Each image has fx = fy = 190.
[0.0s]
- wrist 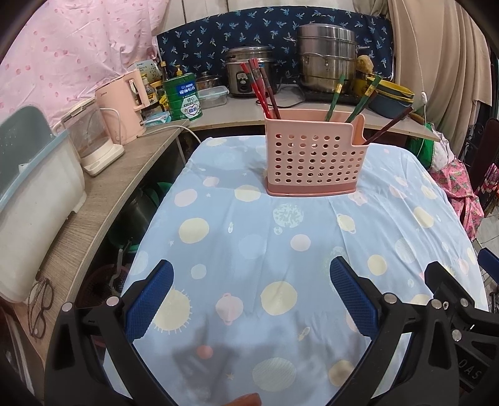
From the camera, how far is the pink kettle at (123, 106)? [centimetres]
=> Looks like 48.0cm.
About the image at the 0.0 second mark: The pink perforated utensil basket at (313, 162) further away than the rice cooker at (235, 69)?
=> No.
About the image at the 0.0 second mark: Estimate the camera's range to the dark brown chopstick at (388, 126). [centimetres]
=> I'd estimate 23.2cm.
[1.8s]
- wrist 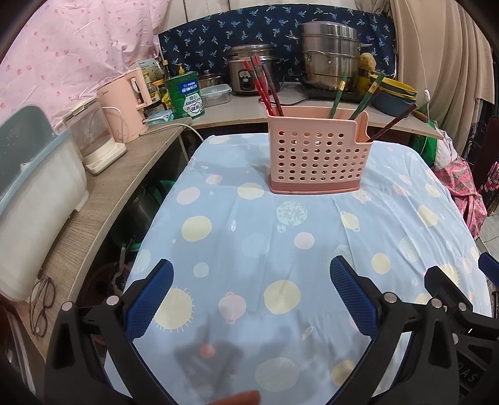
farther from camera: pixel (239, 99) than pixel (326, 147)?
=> Yes.
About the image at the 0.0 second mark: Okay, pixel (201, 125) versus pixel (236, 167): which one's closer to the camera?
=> The closer one is pixel (236, 167).
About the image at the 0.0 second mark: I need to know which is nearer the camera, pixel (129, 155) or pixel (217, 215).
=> It's pixel (217, 215).
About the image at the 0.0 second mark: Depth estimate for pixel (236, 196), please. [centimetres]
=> That's 35.2cm.
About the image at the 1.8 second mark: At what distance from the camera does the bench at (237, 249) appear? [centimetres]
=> The bench at (237, 249) sits about 27.1cm away.
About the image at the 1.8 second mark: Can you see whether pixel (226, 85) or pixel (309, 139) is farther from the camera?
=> pixel (226, 85)
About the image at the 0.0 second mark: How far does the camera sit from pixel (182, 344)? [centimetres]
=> That's 17.8cm.
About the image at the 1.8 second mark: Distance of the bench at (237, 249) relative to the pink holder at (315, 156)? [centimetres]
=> ~18.8cm
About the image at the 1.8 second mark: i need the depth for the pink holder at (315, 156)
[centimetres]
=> It's 28.8cm away.
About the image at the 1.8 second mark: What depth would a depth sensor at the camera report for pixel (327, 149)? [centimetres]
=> That's 28.0cm.
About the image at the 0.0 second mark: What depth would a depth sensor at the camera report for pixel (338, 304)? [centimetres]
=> Around 20.0cm.
